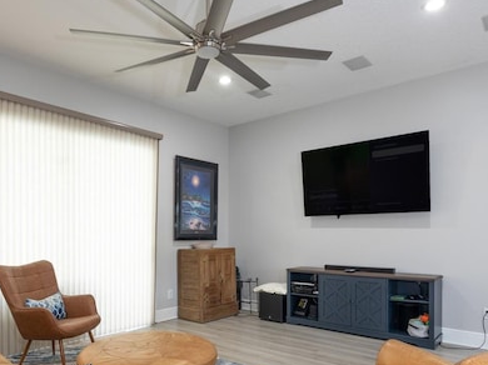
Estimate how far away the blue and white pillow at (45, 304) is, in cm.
352.1
